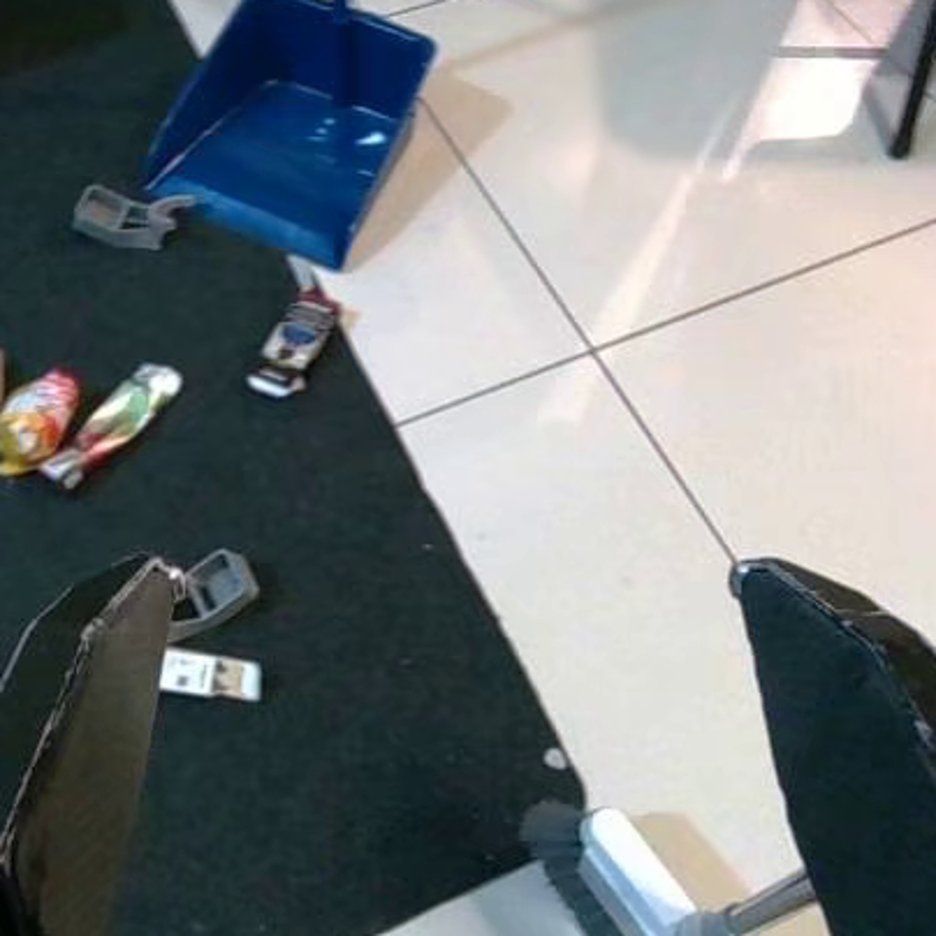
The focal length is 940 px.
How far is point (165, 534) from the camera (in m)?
0.85
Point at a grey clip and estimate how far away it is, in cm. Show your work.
Location: (107, 216)
Edge pixels: (75, 212), (174, 225)
Size in the image = √((174 - 75)² + (225 - 212)²) = 100 px
Physical size ≈ 10.6 cm
Distance from the camera = focal length · physical size / size in the image = 940 · 10.6 / 100 = 99.6 cm
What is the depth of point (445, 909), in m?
0.72
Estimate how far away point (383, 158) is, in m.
1.01
